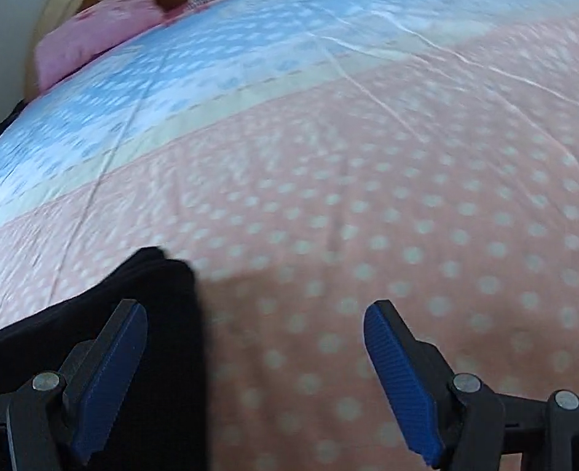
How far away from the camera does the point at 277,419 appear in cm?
14.4

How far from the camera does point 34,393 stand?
6.5cm

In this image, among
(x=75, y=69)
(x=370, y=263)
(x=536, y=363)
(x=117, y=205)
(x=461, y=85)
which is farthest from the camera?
(x=75, y=69)

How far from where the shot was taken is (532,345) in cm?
12.6

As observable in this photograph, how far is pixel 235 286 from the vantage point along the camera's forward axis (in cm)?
20.3

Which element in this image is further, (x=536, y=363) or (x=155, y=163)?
(x=155, y=163)

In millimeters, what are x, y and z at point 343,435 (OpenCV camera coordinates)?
(23, 78, 132)

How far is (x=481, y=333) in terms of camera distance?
0.456 feet

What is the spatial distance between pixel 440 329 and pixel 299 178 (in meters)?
0.145

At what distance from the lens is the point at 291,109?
1.153 feet

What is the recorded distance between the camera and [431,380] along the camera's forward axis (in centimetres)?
7.8

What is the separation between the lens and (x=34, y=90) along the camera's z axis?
1574mm

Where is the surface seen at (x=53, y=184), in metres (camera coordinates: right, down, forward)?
(-0.320, -0.065, 0.442)

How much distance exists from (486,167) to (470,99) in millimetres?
95

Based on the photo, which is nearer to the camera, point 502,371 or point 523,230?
point 502,371

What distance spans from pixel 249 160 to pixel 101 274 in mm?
149

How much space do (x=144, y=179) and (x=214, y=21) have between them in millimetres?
715

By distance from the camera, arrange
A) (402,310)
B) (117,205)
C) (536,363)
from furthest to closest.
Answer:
(117,205), (402,310), (536,363)

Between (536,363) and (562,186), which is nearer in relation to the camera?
(536,363)

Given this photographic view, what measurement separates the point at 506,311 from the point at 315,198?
13.4cm

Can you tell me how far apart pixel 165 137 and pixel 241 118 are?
0.330 feet

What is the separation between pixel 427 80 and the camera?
30.8 centimetres

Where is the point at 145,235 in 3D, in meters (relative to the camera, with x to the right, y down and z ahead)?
(-0.109, 0.001, 0.275)
